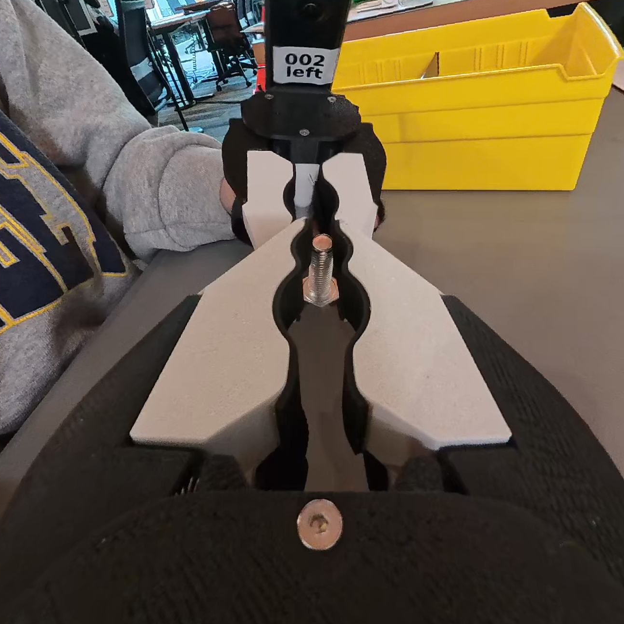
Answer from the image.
closest to lens, the bolt at <319, 268> or the yellow bin at <477, 118>	The bolt
which farther pixel <359, 91> vs the grey table at <611, 293>	Pixel <359, 91>
the grey table at <611, 293> / the bolt at <319, 268> distance	0.187 m
